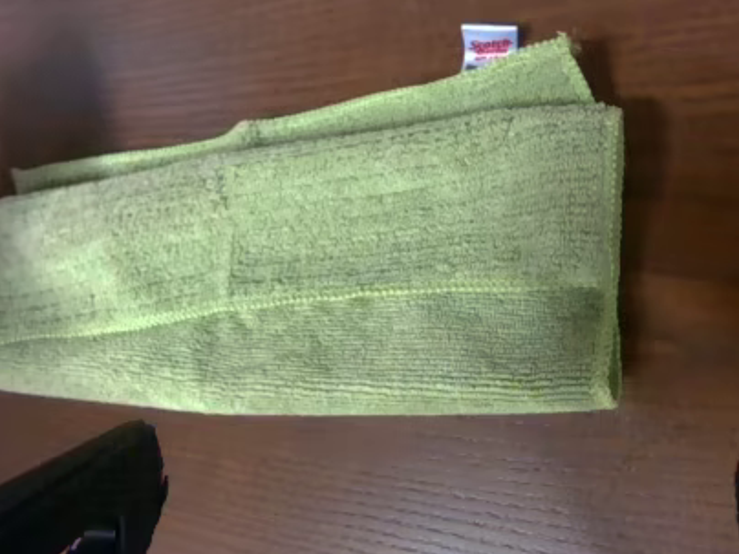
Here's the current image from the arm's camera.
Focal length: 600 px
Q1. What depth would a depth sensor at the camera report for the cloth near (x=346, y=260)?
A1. 0.207 m

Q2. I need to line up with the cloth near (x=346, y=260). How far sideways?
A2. 0.035 m left

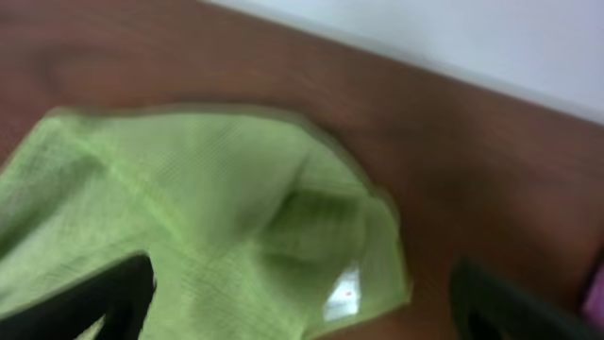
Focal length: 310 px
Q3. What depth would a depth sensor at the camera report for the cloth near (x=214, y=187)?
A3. 0.203 m

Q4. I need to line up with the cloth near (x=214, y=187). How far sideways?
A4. 0.057 m left

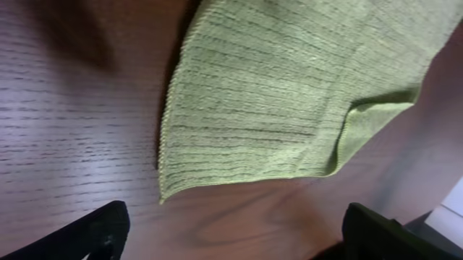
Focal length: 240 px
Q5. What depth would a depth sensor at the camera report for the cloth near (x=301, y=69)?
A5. 0.188 m

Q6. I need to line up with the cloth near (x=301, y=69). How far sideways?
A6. 0.054 m right

